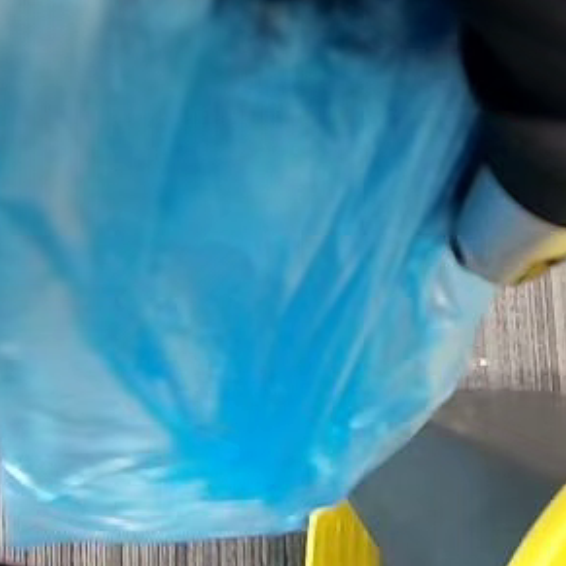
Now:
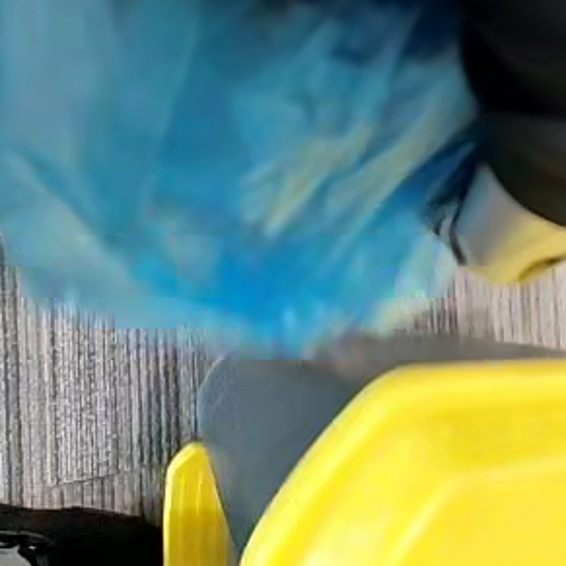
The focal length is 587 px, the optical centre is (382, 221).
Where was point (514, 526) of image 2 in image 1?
out of view
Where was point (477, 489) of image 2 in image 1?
out of view
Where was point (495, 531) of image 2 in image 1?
out of view
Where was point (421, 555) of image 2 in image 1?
out of view
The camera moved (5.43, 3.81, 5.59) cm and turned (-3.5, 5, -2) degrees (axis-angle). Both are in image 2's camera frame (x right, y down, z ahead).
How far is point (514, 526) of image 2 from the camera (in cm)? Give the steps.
Same point in image 1: out of view, so can't triangulate
Estimated depth ≈ 17.9 cm
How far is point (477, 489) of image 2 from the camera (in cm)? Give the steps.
Same point in image 1: out of view, so can't triangulate
Estimated depth ≈ 17.5 cm
